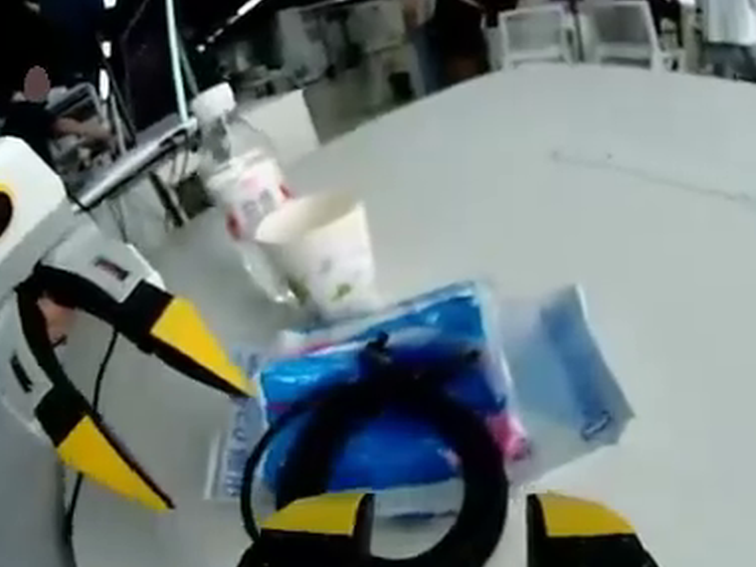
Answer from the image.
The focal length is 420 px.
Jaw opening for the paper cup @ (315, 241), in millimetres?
59 mm
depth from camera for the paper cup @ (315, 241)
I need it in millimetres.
225 mm
